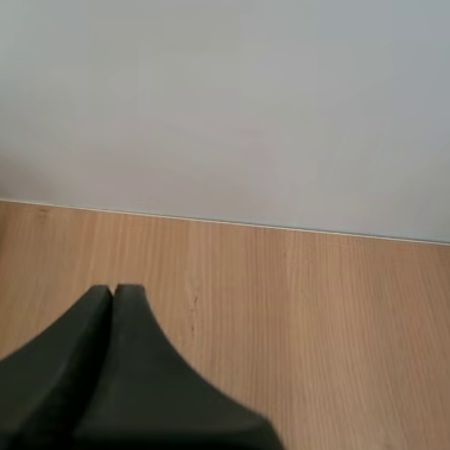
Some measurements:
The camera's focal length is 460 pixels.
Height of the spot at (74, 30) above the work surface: 7 inches
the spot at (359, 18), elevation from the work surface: 8 inches
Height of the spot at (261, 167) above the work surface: 3 inches
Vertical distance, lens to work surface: 13 inches
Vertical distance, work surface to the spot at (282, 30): 8 inches
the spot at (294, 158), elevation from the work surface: 4 inches
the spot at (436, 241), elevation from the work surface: 0 inches
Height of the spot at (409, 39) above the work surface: 8 inches
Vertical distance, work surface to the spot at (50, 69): 6 inches
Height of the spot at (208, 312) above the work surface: 0 inches
